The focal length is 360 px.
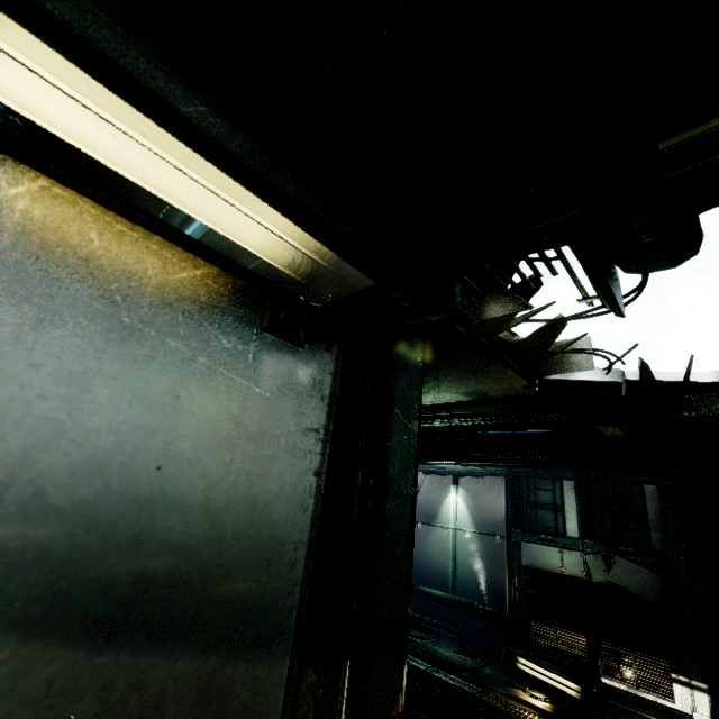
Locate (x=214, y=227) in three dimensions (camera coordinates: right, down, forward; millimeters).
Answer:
(-334, -303, 825)

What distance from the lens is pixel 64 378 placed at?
68cm

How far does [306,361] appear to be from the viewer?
3.64ft

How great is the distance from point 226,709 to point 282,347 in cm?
85

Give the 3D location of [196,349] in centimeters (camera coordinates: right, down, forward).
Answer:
(-39, -2, 87)

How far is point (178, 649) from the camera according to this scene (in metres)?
0.74

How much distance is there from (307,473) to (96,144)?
2.90ft

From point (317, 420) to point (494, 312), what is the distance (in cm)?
156

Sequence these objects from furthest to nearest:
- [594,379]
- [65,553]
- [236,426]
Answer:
1. [594,379]
2. [236,426]
3. [65,553]

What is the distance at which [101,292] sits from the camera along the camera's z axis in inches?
29.4

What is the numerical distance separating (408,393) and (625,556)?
10.5 metres

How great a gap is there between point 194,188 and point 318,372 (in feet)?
1.95

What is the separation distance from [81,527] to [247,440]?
36 cm

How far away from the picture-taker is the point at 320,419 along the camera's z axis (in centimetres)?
111

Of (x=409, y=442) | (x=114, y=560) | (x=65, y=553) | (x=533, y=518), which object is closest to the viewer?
(x=65, y=553)

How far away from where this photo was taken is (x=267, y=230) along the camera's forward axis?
2.94 ft

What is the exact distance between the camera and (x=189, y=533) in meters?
0.79

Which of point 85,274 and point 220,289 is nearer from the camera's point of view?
point 85,274

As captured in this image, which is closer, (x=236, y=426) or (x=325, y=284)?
(x=236, y=426)

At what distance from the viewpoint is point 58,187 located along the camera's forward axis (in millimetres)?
722

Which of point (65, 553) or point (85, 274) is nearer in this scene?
point (65, 553)

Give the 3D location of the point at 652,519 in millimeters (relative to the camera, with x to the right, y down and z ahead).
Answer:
(6939, 3796, 8523)

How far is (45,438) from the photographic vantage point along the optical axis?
646 millimetres
